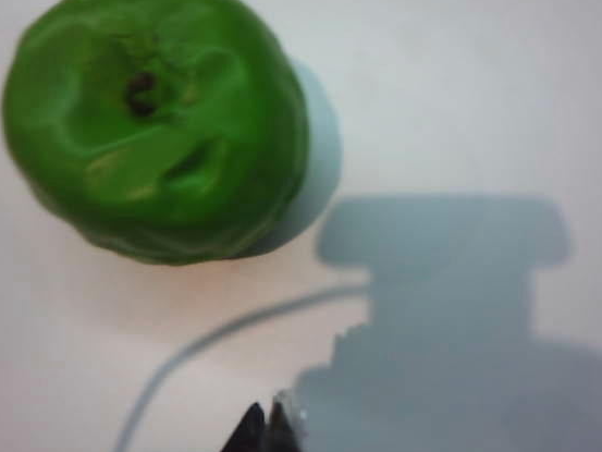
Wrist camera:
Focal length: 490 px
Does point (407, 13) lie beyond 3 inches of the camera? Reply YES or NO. YES
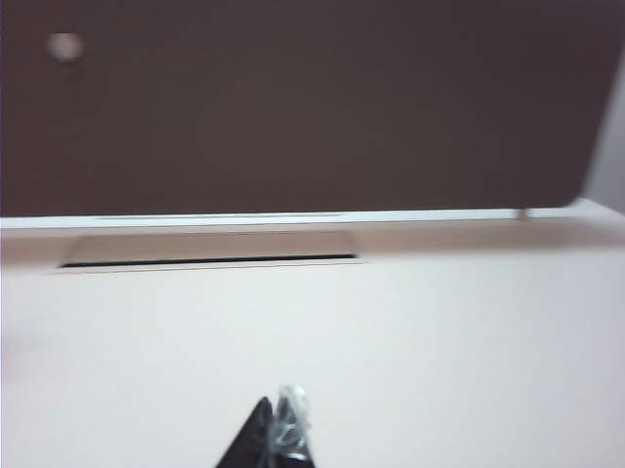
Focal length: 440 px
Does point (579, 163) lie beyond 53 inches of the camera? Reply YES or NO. NO
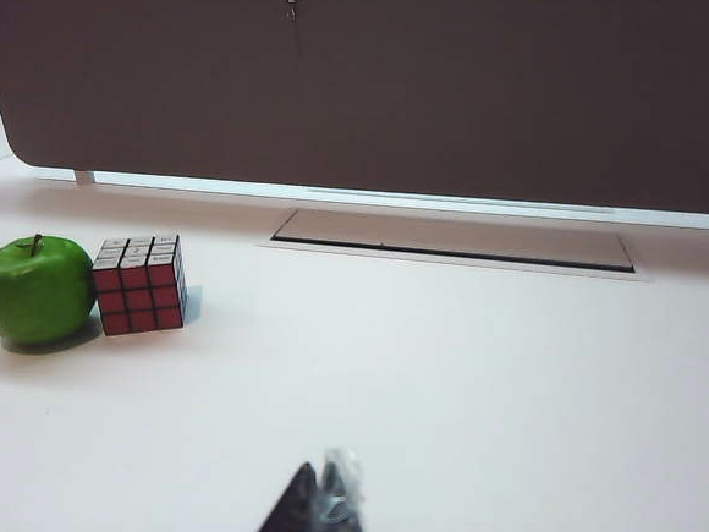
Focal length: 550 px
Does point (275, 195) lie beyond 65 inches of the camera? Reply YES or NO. NO
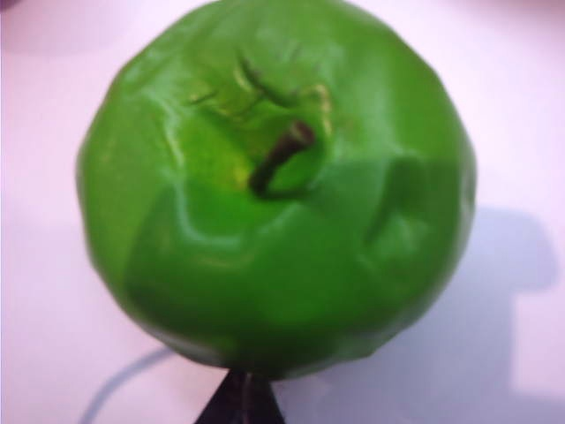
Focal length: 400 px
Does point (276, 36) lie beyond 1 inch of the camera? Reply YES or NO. YES
